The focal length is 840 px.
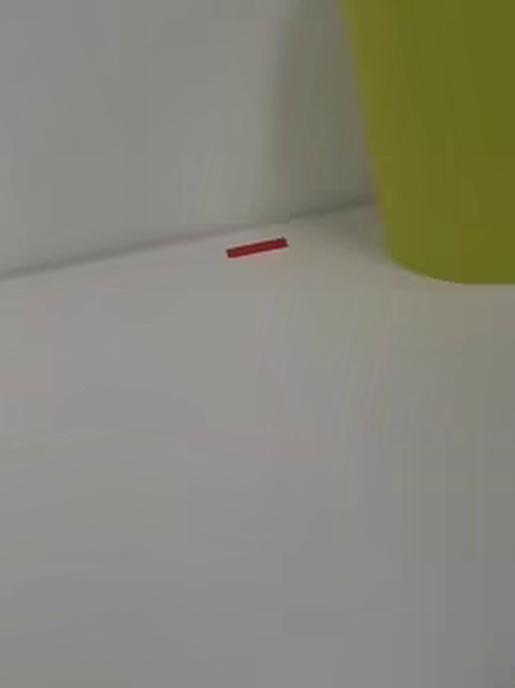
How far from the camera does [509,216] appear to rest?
512 mm

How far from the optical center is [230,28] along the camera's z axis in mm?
609

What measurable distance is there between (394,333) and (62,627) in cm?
26.4

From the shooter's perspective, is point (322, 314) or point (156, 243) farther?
point (156, 243)

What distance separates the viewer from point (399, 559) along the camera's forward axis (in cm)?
34.2

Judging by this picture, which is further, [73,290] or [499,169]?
[73,290]

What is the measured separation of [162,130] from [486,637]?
1.495 ft

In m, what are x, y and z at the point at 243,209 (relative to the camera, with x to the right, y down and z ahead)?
(-0.011, -0.104, 0.675)

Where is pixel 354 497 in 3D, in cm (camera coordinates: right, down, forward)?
(4.4, 7.1, 38.1)

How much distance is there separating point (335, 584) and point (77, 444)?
7.20 inches

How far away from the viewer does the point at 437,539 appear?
34.9cm

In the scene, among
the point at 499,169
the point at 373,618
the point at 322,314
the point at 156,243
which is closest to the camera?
the point at 373,618

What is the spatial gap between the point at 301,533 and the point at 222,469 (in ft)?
0.215

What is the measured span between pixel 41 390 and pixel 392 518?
0.812 ft

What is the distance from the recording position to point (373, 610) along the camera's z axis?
0.321m

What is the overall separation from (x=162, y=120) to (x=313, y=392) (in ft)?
0.910

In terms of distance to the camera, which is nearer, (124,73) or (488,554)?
(488,554)

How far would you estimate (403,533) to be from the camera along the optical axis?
35.6 centimetres

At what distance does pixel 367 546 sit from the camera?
13.84 inches

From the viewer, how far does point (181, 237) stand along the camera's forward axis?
682mm

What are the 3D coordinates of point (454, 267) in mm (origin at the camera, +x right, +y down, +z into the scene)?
(124, -47, 544)

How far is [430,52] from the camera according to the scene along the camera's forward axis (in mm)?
473

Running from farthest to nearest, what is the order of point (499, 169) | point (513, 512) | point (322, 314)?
point (322, 314) → point (499, 169) → point (513, 512)
